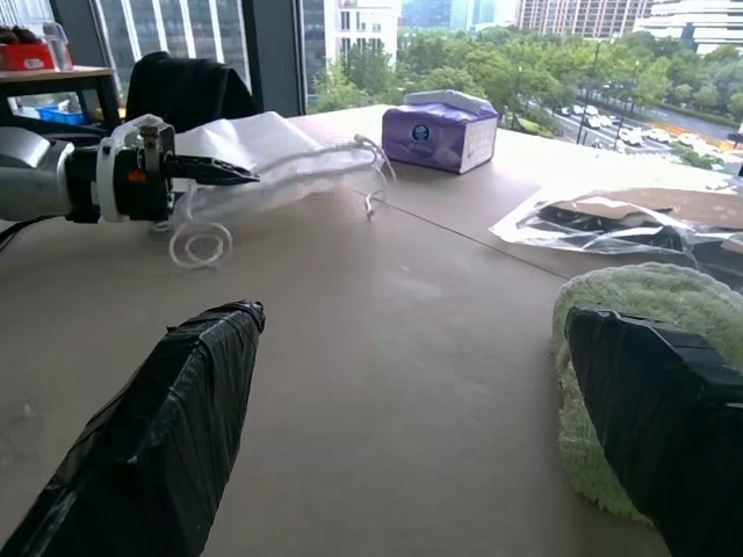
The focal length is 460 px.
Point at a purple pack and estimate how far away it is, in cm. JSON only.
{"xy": [442, 130], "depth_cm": 53.1}
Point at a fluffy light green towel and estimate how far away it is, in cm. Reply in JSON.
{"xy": [687, 298], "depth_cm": 21.1}
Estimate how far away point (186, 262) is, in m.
0.35
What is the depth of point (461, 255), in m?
0.36
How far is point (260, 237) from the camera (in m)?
0.39
